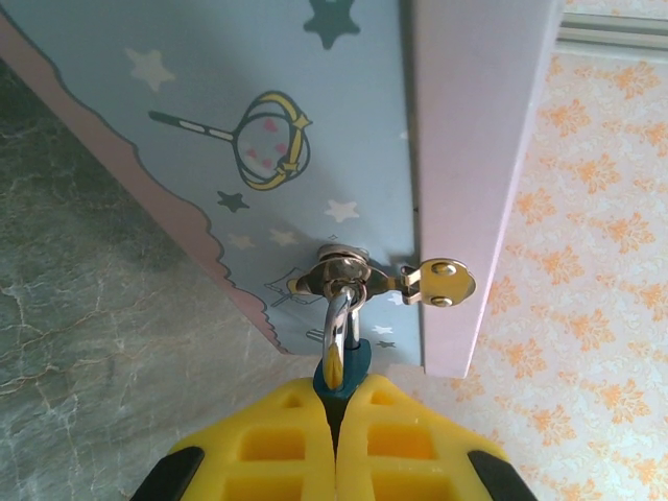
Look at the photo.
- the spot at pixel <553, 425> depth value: 56 centimetres.
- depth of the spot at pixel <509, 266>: 61 centimetres.
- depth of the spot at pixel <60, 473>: 15 centimetres.
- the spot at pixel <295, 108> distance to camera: 6 centimetres.
